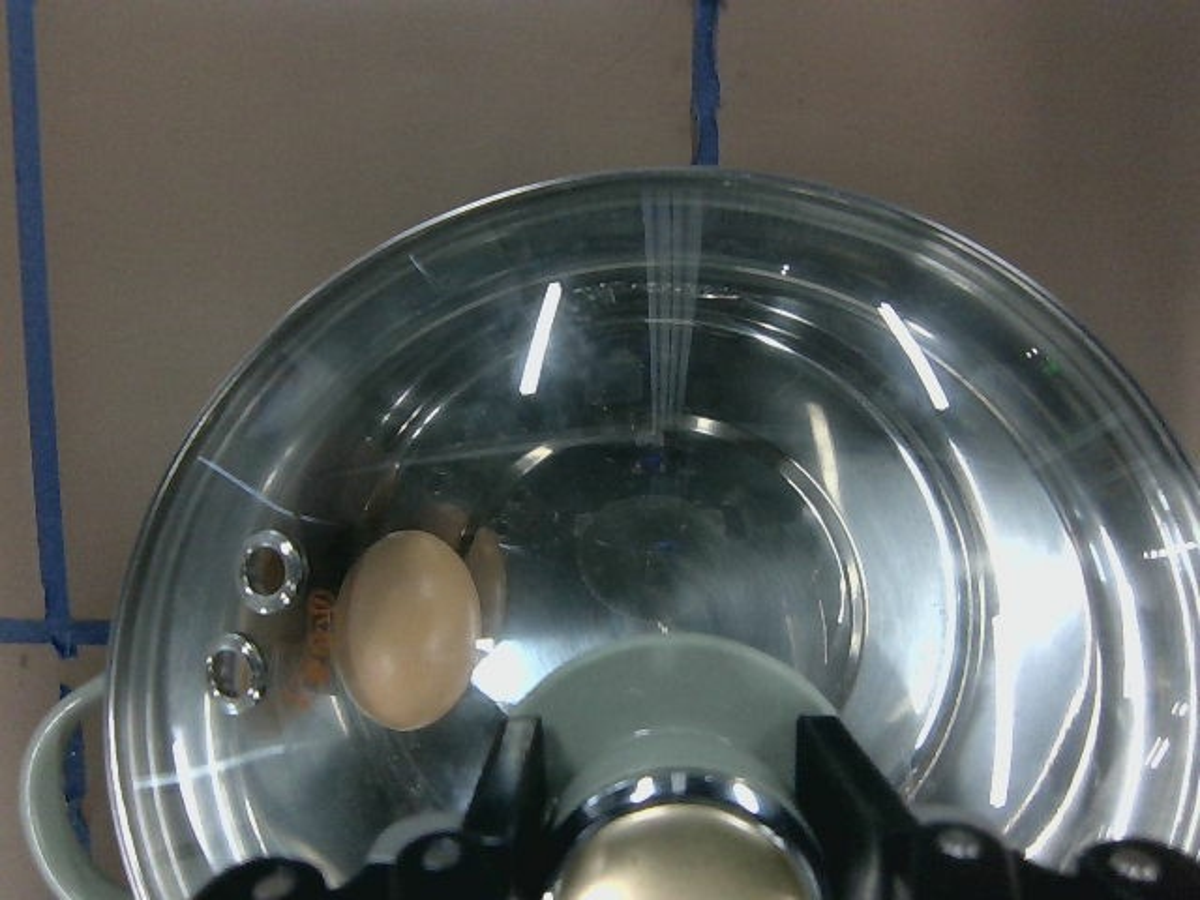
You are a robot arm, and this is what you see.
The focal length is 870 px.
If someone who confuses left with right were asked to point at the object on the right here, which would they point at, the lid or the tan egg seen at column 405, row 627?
the tan egg
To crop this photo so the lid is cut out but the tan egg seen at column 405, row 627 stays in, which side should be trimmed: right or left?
right
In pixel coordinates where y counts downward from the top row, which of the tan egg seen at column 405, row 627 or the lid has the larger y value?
the tan egg
